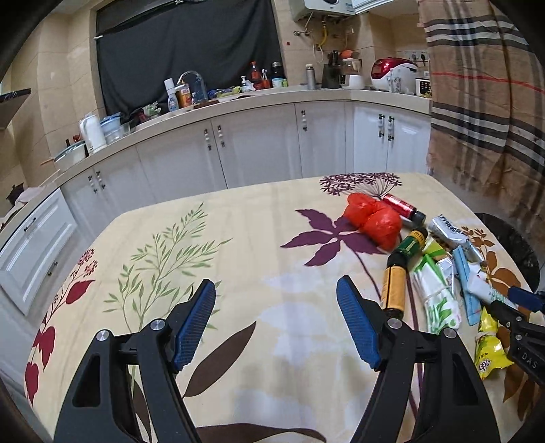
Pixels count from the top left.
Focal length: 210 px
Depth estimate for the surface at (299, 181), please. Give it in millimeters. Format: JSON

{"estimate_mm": 393}

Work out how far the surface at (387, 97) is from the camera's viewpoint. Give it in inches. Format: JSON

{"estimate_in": 26.9}

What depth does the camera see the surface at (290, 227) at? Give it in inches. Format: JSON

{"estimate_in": 11.3}

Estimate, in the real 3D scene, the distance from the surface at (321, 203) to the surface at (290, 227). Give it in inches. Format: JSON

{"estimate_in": 2.9}

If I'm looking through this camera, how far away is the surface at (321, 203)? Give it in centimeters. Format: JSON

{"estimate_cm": 32.3}

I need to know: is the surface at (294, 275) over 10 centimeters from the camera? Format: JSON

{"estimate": true}

